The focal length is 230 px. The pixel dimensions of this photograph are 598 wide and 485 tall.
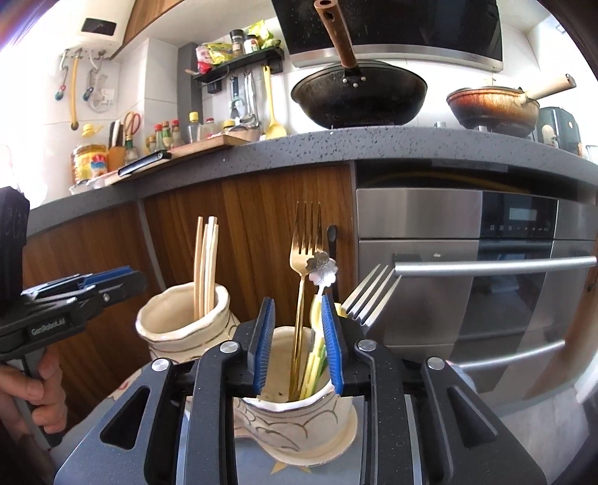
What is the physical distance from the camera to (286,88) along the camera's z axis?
782 mm

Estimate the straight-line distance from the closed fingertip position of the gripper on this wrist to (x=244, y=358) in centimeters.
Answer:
6.0

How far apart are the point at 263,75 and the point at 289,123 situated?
25.3cm

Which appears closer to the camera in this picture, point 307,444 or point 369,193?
point 307,444

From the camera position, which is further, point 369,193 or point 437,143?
point 369,193

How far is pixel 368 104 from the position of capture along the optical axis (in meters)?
0.412

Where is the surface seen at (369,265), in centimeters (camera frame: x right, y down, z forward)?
(10.9, 2.9, 34.6)

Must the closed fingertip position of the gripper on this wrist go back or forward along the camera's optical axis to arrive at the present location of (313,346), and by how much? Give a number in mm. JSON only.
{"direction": "forward", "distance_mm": 25}

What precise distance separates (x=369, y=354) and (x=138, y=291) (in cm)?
16.4

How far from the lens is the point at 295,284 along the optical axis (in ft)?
1.300

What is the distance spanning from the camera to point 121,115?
27.39 inches

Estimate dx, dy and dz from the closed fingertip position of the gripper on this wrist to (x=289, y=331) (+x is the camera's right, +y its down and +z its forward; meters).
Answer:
(-0.010, 0.032, 0.049)

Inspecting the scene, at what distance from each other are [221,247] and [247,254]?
2.18 inches

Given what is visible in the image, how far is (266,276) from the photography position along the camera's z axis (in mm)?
408

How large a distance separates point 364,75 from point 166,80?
950 mm

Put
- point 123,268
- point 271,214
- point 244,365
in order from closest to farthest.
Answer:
point 244,365, point 123,268, point 271,214

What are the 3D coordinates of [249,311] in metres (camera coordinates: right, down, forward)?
(-0.102, 0.133, 0.452)

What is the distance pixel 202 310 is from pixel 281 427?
120mm

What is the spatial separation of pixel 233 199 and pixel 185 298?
22.5 cm

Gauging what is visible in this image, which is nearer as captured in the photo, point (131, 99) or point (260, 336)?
point (260, 336)

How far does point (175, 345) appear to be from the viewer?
0.127 m

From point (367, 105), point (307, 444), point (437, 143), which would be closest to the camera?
point (307, 444)

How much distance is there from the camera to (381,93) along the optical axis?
0.381 metres

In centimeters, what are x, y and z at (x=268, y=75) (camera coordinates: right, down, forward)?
(-12.2, -68.0, 72.2)

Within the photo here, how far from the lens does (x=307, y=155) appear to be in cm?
29.0

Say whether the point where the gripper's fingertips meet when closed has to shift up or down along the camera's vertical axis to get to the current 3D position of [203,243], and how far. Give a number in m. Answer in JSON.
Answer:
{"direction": "up", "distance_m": 0.039}

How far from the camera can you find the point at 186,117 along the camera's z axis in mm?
852
